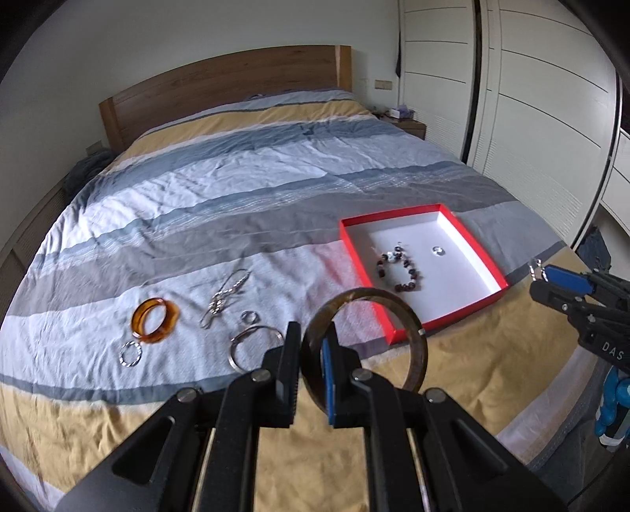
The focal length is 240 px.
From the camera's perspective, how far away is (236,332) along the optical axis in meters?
0.285

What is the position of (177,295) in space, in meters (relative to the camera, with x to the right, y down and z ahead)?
(-0.204, 0.046, 0.326)

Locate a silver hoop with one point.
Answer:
(252, 347)

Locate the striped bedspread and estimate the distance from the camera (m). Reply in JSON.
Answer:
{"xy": [236, 189], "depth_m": 0.569}

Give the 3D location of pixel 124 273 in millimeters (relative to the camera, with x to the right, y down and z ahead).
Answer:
(-369, 16, 371)

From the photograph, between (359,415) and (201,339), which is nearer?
(359,415)

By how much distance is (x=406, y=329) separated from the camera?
0.131 m

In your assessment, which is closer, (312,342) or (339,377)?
(339,377)

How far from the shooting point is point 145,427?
44mm

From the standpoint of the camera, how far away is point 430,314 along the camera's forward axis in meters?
0.292

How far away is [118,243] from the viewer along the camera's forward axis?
0.443 meters

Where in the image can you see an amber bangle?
(154, 321)

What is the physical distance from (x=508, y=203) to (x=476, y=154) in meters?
1.012

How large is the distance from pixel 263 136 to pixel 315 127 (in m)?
0.242

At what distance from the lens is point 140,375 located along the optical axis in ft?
0.772

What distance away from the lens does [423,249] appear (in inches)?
14.66

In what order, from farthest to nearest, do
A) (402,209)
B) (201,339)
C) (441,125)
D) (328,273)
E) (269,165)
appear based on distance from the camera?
(441,125) → (269,165) → (402,209) → (328,273) → (201,339)

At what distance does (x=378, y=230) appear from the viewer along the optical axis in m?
0.404

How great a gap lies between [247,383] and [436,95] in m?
1.952

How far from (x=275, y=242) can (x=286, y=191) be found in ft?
0.640
